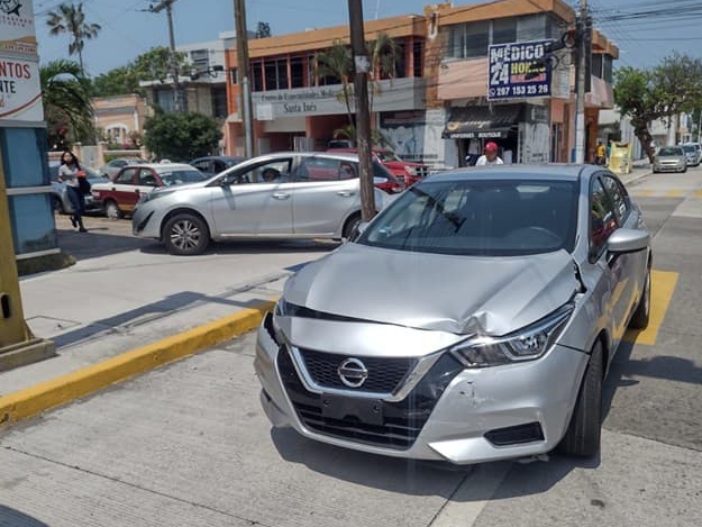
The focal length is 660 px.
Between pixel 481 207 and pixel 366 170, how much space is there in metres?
4.71

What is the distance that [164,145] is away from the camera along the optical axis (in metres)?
37.4

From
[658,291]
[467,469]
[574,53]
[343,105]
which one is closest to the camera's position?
[467,469]

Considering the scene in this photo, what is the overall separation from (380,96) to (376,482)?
31437mm

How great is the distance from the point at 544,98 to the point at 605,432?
95.6 feet

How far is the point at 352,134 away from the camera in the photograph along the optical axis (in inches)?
1273

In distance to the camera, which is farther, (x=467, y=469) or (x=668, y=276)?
(x=668, y=276)

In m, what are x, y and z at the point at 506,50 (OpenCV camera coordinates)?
(6.71, -9.24, 28.41)

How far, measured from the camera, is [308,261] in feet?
31.6

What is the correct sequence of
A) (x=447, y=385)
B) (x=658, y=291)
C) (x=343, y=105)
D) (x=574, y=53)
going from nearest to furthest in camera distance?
(x=447, y=385), (x=658, y=291), (x=574, y=53), (x=343, y=105)

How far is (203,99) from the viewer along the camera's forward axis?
4605cm

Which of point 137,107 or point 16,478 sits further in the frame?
point 137,107

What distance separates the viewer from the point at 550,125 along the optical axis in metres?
32.3

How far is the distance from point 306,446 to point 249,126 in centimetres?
1477

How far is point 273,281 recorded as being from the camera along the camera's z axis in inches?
324

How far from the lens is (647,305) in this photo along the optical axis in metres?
6.31

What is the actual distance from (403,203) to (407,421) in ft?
7.44

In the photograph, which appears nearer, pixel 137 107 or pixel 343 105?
pixel 343 105

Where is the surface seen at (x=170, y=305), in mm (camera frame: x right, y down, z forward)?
(-1910, 438, 7103)

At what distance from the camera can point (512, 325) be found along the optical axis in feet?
10.7

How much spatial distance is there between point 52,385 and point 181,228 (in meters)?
5.73

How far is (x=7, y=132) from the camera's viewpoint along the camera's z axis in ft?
27.9

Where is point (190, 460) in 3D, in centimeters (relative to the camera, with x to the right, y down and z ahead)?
(-94, 115, 393)
